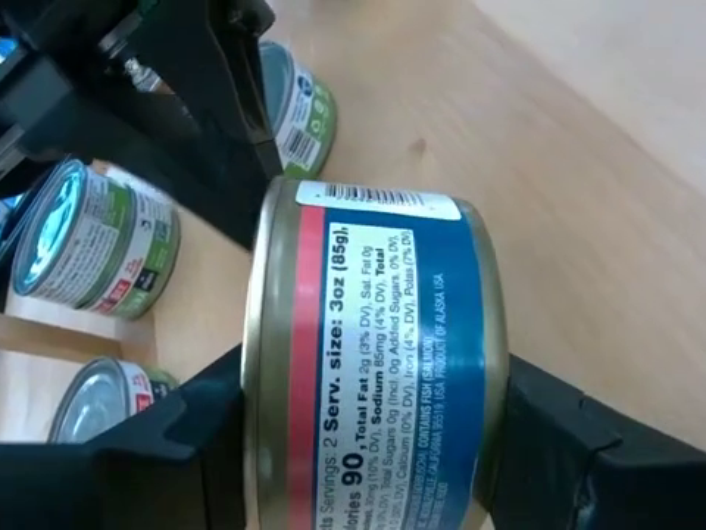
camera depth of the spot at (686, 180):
4.8 in.
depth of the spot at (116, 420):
7.9 in.
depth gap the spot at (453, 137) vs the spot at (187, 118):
1.4 in.
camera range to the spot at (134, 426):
2.4 in.
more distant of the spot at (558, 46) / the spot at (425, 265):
The spot at (558, 46).
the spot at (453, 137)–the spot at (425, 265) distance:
4.2 in.
